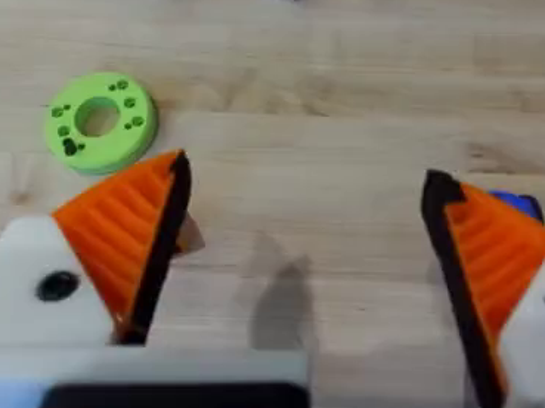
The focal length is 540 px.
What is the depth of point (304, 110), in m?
0.467
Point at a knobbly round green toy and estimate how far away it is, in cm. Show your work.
Location: (102, 92)
Edge pixels: (63, 161), (139, 85)
Span in pixels = √((139 − 63)² + (161 − 85)²) = 107 px
True span ≈ 8.7 cm
Depth = focal length × true span / span in pixels = 540 × 8.7 / 107 = 43.9 cm
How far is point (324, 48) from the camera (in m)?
0.491
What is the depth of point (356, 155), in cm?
45.0
